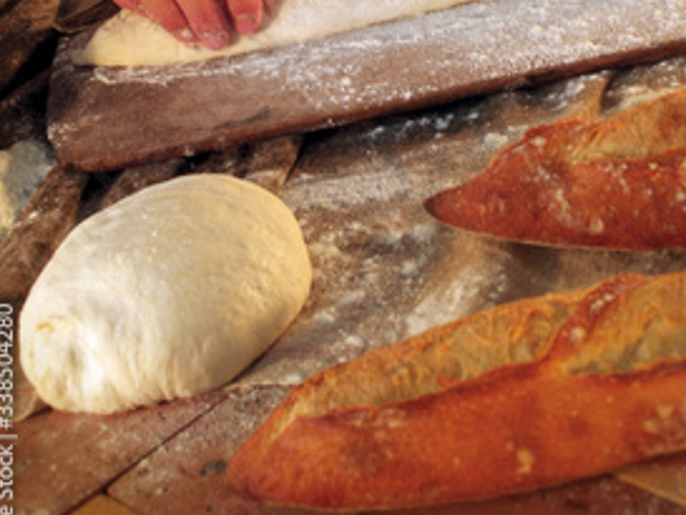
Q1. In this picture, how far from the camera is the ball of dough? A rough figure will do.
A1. About 103 cm.

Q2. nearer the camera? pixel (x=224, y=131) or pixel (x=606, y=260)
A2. Pixel (x=606, y=260).

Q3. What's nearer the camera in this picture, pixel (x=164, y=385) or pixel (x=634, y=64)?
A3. Pixel (x=164, y=385).

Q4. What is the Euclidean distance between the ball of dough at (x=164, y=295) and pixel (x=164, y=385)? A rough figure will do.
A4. About 5 cm.

